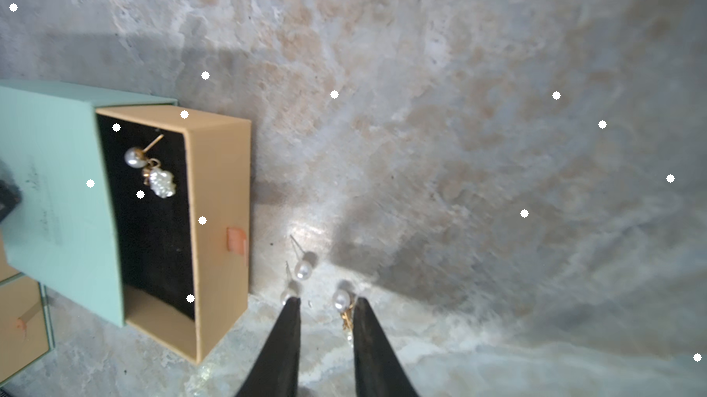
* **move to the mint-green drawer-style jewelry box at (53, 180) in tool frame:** Left by 0.12 m; up by 0.03 m; forward by 0.03 m.
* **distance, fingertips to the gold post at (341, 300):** 0.02 m.
